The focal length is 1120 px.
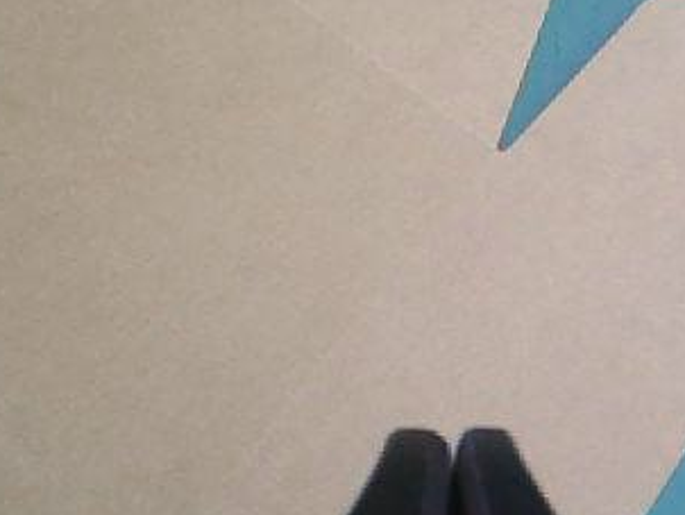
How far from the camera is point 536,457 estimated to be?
1.057 feet

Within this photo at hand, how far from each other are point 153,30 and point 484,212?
12.1 cm

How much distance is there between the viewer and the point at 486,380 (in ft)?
1.082

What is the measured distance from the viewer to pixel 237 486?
1.029 ft

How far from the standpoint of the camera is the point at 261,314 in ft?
1.089

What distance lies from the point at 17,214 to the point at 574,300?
0.168 meters

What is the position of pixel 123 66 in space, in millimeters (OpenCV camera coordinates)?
(-68, -60, 358)

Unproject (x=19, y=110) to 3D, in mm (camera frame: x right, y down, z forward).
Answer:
(-97, -45, 350)

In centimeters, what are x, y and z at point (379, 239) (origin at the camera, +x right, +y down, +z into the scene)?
(1.2, -0.6, 34.4)

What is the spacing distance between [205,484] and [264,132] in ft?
0.360

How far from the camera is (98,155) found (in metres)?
0.347

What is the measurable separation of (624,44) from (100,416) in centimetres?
20.9

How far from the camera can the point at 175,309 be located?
13.02 inches

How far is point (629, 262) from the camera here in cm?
34.7

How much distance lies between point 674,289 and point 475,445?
248 mm

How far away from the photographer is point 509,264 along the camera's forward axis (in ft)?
1.128

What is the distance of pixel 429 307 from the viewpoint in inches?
13.25

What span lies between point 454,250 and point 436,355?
0.034m
